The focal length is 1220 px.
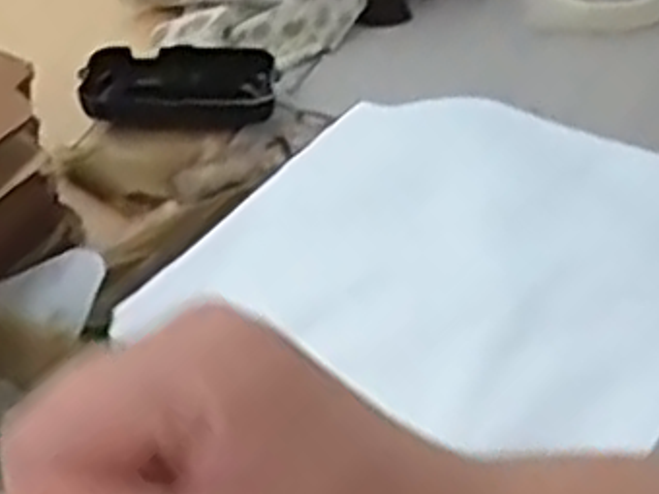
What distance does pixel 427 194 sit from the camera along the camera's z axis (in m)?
0.55

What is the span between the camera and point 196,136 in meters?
0.68

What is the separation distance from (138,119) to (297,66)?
0.10m

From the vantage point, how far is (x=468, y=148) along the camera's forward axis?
1.924 ft

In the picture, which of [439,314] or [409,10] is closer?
[439,314]

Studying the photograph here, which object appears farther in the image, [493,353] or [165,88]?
[165,88]

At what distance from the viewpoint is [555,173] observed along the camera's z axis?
57.4cm

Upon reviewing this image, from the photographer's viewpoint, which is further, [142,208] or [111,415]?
[142,208]

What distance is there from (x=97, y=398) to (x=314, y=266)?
0.24 metres

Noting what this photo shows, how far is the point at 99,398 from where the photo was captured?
24.6 centimetres

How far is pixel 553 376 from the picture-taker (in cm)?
47.3

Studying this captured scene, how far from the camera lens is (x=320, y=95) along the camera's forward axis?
0.70 metres

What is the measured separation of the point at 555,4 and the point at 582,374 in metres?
0.33

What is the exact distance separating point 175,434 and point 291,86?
18.99 inches

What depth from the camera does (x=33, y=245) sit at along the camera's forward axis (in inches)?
23.18

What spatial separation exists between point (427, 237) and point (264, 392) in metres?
0.27

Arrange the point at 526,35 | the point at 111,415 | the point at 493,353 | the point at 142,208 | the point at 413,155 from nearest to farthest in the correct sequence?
the point at 111,415
the point at 493,353
the point at 413,155
the point at 142,208
the point at 526,35

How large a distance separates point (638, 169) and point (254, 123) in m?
0.21

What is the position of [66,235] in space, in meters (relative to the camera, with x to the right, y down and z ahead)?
(-0.129, -0.005, 0.591)

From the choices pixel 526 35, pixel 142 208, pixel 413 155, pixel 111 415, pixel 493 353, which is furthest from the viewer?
pixel 526 35

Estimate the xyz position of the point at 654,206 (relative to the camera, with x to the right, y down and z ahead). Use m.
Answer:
(0.138, -0.018, 0.557)

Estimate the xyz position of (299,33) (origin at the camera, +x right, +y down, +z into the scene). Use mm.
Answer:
(-18, -127, 730)

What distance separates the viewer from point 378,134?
1.940 ft
